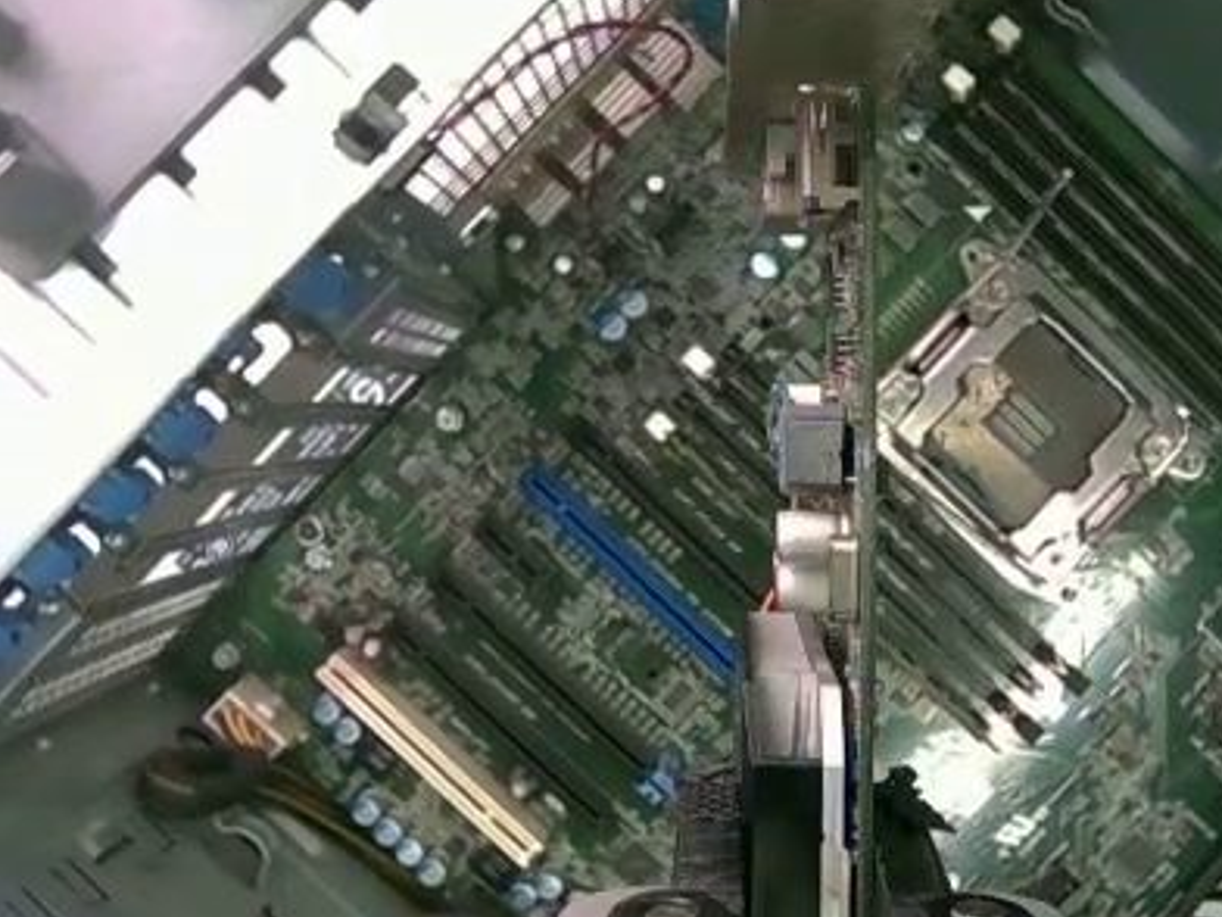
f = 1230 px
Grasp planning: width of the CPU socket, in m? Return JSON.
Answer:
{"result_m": 0.082}
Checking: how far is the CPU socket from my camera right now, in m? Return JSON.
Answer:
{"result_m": 0.379}
